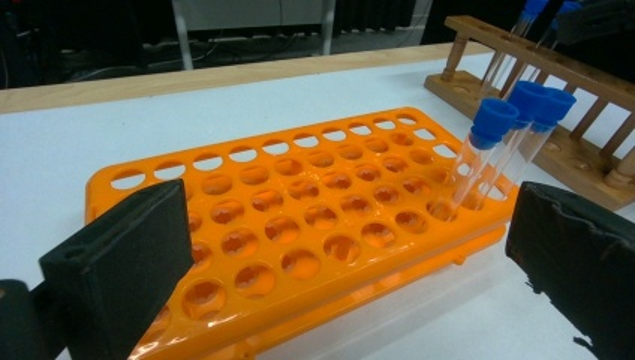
Guess how far the spot at pixel (89, 65) is from the lens. Give it in cm.
approximately 166.4 cm
What is the depth value of the spot at pixel (288, 207)? Give it in cm.
approximately 18.0 cm
In this image, is the spot at pixel (424, 179) over 51 cm away from the camera? True or false?
false
For this image, determine the depth of the spot at pixel (346, 140). Give it in cm.
approximately 23.2 cm
Please tell me the depth of the spot at pixel (625, 170) as seen from the camera. Give it in cm.
approximately 26.3 cm
